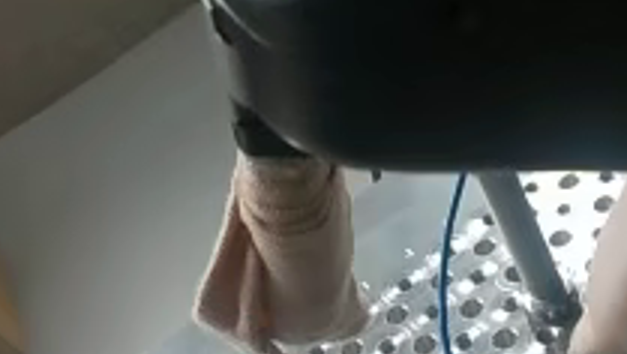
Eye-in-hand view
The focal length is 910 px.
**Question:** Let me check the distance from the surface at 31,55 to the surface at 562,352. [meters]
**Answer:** 2.34 m

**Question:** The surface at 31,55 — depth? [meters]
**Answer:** 2.45 m

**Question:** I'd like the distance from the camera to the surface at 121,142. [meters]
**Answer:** 2.12 m

